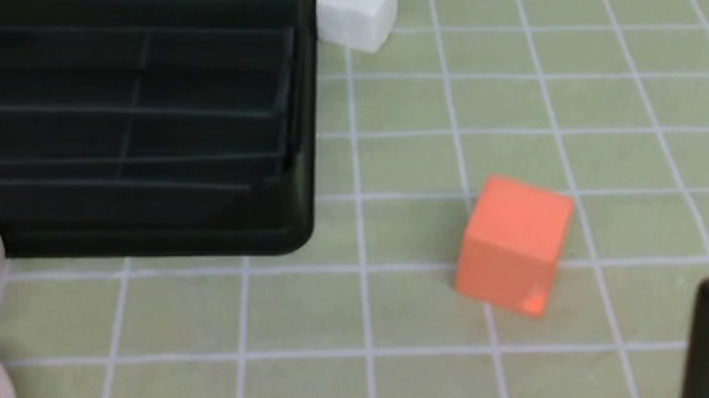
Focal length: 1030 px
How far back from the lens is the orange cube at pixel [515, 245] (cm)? 38.4 cm
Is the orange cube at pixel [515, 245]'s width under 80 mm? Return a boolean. True
